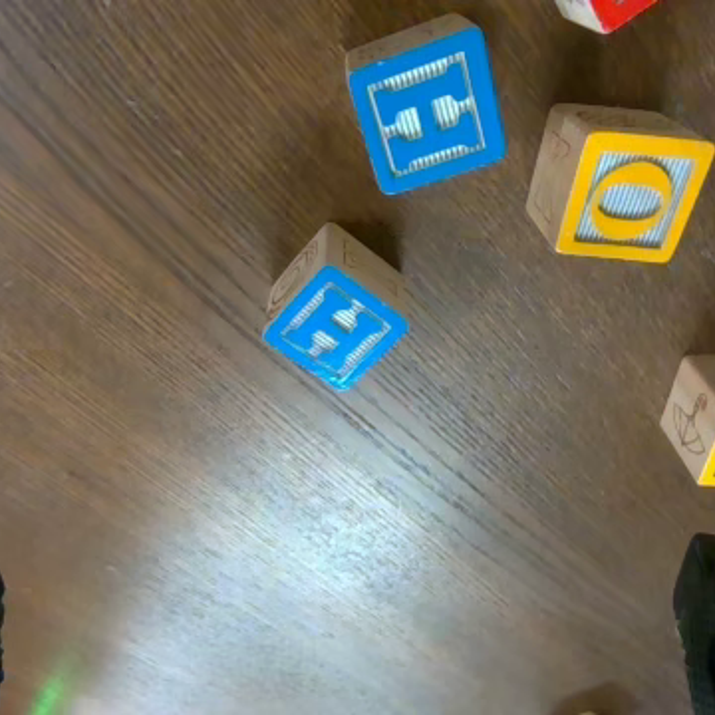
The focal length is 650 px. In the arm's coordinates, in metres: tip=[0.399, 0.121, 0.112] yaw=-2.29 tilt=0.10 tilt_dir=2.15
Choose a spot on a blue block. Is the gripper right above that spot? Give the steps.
Blue block: pixel (338, 328)
Spot straight below the gripper: (326, 306)
Error right in the image ≈ 0.003 m
Error up in the image ≈ -0.007 m
Image right, in the arm's axes = (cos(yaw), sin(yaw)) = (cos(-2.29), sin(-2.29)) = (-0.659, -0.752)
Image up, in the arm's axes = (-sin(yaw), cos(yaw)) = (0.752, -0.659)
Move = error right × image right + error up × image up = 0.003 × (-0.659, -0.752) + (-0.007) × (0.752, -0.659) = (-0.007, 0.002) m
Goal = tip + move = (0.399, 0.121) + (-0.007, 0.002) = (0.392, 0.123) m
Length of the move = √((-0.007)² + 0.002²) = 0.007 m
Lined up (within 0.02 m)? 0.007 < 0.02, so yes
